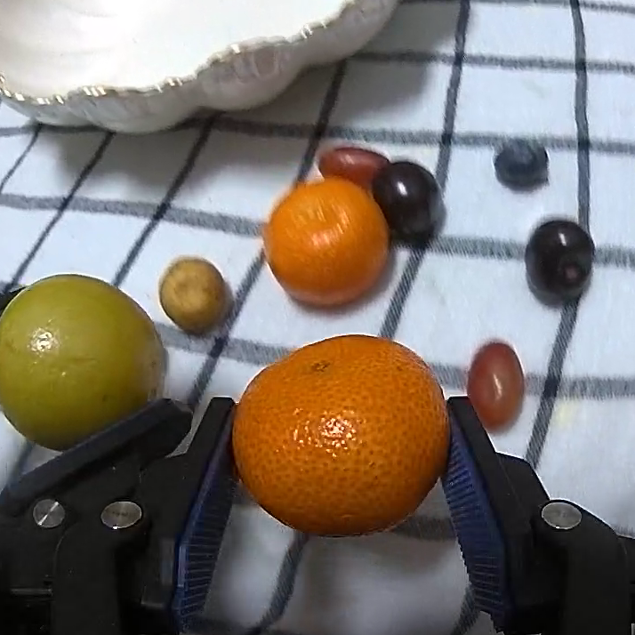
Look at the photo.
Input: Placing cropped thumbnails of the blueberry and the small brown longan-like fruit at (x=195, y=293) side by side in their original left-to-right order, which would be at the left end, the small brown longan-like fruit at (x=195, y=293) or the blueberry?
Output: the small brown longan-like fruit
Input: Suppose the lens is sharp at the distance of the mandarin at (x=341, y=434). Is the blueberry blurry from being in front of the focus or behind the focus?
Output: behind the focus
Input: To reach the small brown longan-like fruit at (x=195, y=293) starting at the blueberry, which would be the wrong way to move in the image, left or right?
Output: right
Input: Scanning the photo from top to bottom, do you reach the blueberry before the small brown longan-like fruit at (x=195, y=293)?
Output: yes
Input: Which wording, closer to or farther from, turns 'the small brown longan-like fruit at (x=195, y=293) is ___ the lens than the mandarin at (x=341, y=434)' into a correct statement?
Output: farther from
